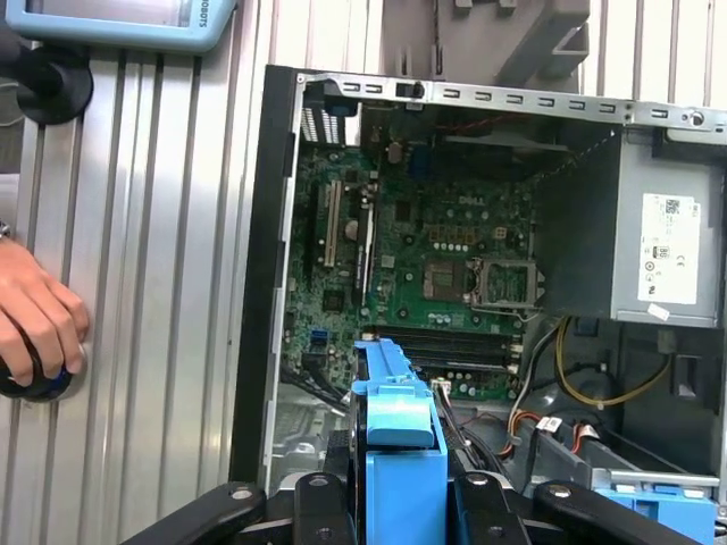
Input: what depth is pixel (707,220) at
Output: Around 32.3 centimeters
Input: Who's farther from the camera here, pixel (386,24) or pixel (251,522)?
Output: Pixel (386,24)
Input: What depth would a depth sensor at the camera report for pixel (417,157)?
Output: Around 43.6 centimeters
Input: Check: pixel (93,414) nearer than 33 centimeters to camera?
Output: No
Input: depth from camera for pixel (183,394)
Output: Around 47.0 centimeters
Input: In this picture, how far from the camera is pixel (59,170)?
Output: Around 47.6 centimeters
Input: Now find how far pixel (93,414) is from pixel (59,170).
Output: Around 26.2 centimeters
